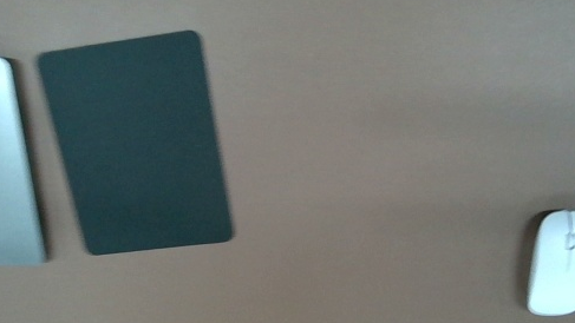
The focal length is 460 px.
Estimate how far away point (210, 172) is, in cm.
45.7
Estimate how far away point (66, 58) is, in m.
0.43
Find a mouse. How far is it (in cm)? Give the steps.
Position in the image: (566, 249)
Opposite edges: (556, 315), (572, 211)
Size in the image = √((572 − 556)² + (315 − 211)²) = 105 px
Real size ≈ 10.9 cm
Depth = focal length × real size ÷ size in the image = 460 × 10.9 ÷ 105 = 47.8 cm
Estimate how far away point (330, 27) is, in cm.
41.6
